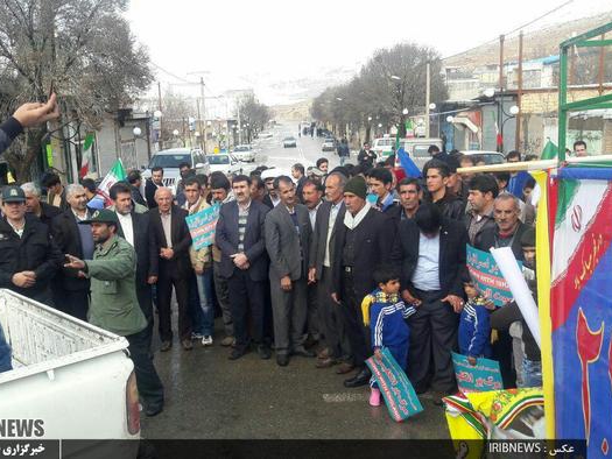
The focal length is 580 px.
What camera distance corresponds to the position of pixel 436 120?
44902mm

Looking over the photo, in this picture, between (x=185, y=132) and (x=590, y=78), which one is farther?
(x=185, y=132)

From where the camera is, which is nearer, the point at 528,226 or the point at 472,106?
the point at 528,226

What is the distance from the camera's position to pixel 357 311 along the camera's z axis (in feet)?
18.2

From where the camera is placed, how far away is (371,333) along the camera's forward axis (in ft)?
16.9

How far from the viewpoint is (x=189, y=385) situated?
5547 mm

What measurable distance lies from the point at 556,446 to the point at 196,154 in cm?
1992

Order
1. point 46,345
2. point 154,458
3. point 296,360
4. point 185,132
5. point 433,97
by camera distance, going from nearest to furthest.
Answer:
point 46,345, point 154,458, point 296,360, point 433,97, point 185,132

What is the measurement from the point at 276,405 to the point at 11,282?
2.48 meters

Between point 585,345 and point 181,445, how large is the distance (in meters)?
3.16

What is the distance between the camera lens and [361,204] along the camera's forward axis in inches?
216

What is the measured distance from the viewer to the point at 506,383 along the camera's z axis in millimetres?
4996

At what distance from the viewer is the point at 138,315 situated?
4774 mm

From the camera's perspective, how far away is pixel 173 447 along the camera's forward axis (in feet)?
14.3

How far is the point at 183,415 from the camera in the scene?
4.91 m

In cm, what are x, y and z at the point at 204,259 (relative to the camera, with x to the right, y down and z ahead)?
(-115, 34, 653)

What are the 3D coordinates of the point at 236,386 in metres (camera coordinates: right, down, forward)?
(-0.67, 1.50, 5.50)

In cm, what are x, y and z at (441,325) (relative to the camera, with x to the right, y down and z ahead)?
(118, 84, 516)

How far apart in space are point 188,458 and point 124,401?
79.7 inches

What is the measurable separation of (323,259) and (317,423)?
180 centimetres

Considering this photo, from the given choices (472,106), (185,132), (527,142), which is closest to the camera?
(527,142)

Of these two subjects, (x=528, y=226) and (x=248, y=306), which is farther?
(x=248, y=306)

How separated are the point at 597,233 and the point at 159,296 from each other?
16.8 ft
